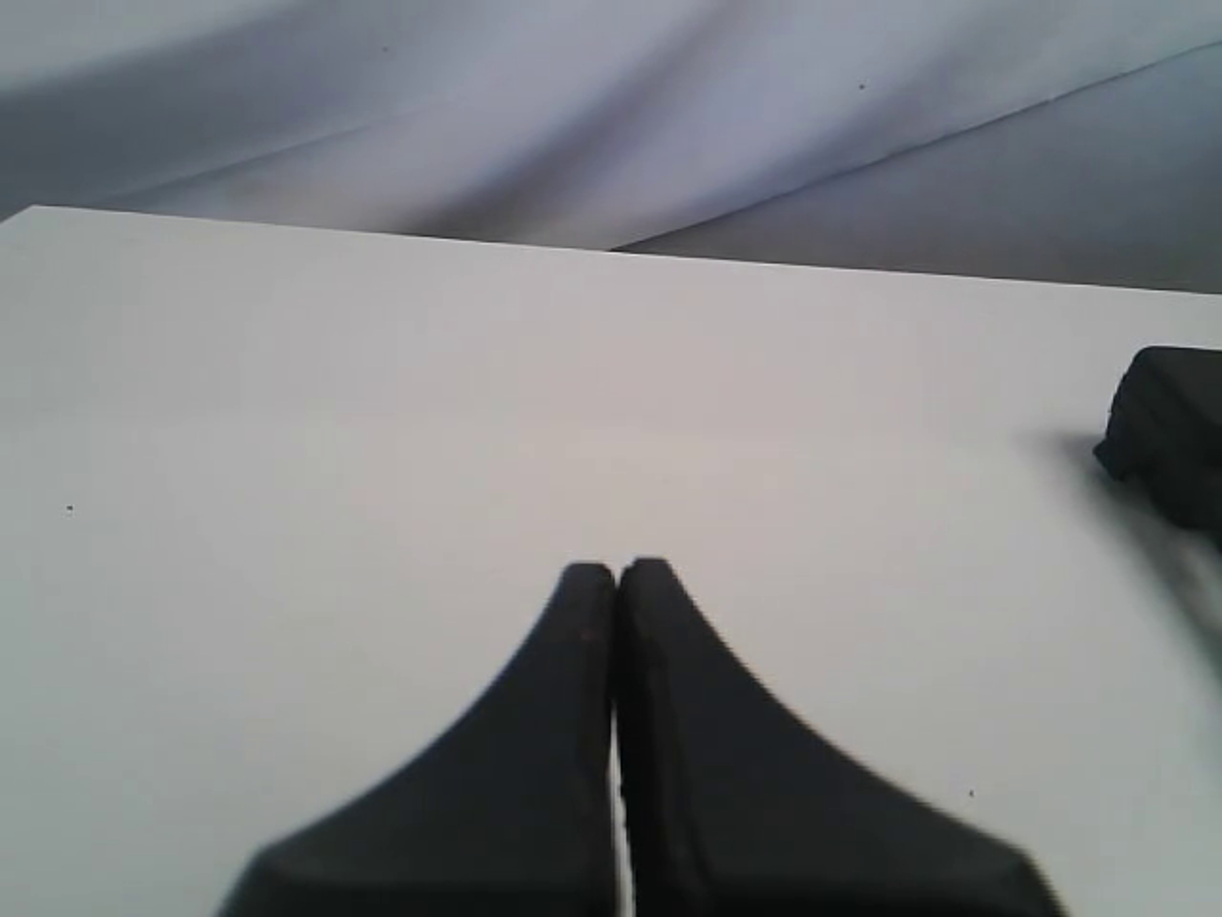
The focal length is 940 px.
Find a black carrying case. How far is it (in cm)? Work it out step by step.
Position in the image: (1171, 425)
Opposite edges: (1158, 346), (1158, 509)
Size in the image = 509 − 346 = 163 px
Real size ≈ 7.8 cm
Depth = focal length × real size / size in the image = 940 × 7.8 / 163 = 45.0 cm
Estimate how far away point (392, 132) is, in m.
0.885
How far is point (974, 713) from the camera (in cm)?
34.6
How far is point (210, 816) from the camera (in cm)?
29.7
